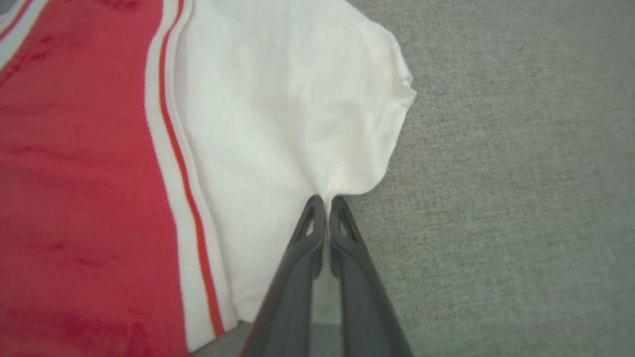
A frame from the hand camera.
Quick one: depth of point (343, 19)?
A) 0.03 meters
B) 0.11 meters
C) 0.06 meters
B

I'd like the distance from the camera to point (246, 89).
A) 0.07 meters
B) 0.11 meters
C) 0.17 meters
B

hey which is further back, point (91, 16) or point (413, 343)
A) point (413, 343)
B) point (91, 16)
B

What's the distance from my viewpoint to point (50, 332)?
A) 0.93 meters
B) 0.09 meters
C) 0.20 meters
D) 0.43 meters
B

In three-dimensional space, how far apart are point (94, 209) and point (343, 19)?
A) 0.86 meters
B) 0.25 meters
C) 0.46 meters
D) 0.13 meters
D

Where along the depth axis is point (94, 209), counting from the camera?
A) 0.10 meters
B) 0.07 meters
A

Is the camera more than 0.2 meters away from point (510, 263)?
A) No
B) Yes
A

